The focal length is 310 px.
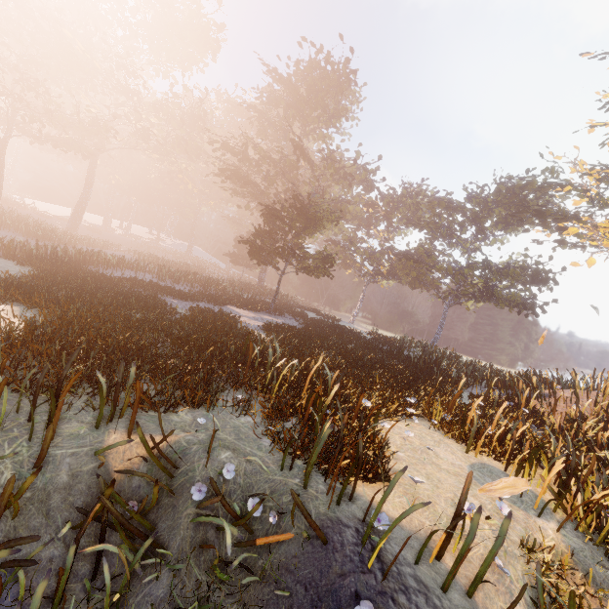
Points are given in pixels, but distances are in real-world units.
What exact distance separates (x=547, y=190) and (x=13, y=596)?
114 ft

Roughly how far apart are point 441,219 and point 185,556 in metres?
36.5

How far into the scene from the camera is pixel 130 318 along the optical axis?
9896 millimetres

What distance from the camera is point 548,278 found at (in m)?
28.0

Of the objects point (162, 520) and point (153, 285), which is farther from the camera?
point (153, 285)

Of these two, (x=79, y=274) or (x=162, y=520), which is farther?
(x=79, y=274)

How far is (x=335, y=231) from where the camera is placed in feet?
130

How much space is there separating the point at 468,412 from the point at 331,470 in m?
6.75

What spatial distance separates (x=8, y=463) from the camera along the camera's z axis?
365 centimetres

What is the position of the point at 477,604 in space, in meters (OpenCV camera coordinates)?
(2.01, 3.48, 3.65)

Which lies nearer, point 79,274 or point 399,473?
point 399,473

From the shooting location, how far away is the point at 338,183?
36.0 meters

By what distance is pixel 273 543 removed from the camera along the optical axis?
13.3ft

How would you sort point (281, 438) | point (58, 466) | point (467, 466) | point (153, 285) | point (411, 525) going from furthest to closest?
1. point (153, 285)
2. point (467, 466)
3. point (281, 438)
4. point (411, 525)
5. point (58, 466)

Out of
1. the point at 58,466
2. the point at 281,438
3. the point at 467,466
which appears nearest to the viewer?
the point at 58,466

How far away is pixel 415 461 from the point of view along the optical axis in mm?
6417

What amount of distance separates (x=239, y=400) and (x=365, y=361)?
8.02 meters

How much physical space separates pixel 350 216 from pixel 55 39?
35381 millimetres

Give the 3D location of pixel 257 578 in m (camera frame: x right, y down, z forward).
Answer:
(-0.56, 3.24, 3.72)

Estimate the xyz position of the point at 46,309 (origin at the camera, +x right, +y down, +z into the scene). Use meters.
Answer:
(-7.48, 0.15, 9.05)

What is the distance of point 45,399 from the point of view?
4.99 metres

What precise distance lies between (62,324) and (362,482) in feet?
26.3

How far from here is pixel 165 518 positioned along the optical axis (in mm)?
4036
